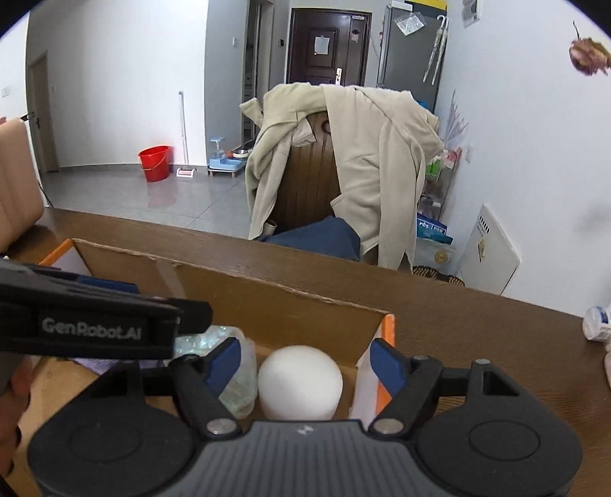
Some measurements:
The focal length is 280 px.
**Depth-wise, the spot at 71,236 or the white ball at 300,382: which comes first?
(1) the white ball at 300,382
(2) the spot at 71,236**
1

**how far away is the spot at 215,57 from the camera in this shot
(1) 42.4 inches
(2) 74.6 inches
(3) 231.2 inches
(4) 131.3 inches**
2

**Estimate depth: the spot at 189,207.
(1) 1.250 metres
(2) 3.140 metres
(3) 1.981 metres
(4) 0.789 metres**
3

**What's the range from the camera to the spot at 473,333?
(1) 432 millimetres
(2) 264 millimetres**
2

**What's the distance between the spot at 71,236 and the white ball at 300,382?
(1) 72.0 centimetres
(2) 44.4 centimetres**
2

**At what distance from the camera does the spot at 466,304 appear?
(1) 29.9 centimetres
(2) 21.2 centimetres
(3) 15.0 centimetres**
1

